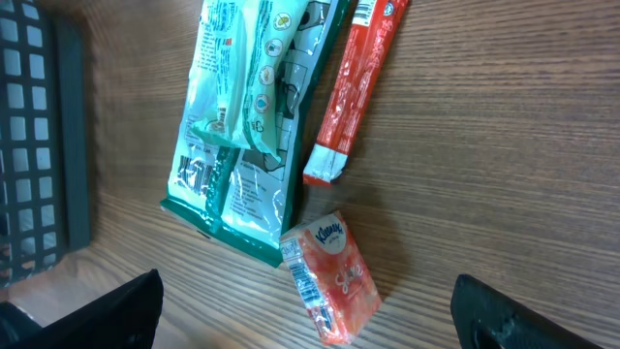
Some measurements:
<question>From the camera's view, does the package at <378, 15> add to the count of things on the gripper's right side?</question>
<answer>yes</answer>
<question>Treating the picture as a map oriented with north at the top, which is further south: the tissue packet at <334, 282> or the package?</question>
<answer>the tissue packet</answer>
